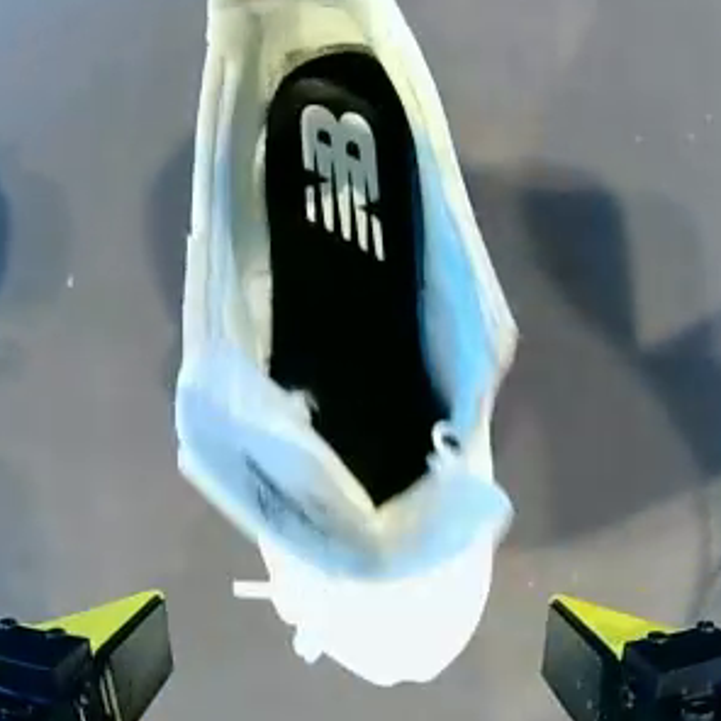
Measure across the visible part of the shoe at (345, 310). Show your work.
True size ~ 8.6 cm
Edges: (183, 306), (512, 315)
Apparent size = sqrt((512 - 183)**2 + (315 - 306)**2) = 329 px
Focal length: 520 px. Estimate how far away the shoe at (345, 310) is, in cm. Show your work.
Depth = focal length * true size / apparent size = 520 * 8.6 / 329 = 13.6 cm
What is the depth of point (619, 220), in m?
0.211
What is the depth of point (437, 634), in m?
0.203
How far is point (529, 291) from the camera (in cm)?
22.1
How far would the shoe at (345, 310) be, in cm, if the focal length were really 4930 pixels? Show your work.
Depth = focal length * true size / apparent size = 4930 * 8.6 / 329 = 128.9 cm
